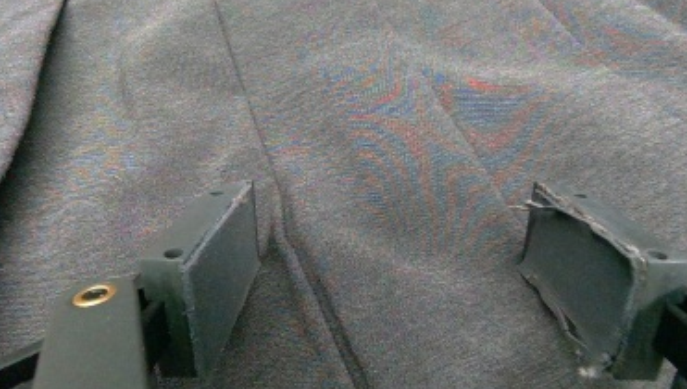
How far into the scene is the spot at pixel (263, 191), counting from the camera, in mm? 112 mm
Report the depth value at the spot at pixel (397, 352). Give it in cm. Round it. 8 cm
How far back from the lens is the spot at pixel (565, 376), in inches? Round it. 3 in
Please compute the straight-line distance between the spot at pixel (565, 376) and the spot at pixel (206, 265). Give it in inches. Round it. 3 in
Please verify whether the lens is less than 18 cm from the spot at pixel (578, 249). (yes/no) yes
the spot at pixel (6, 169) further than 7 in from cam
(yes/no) no
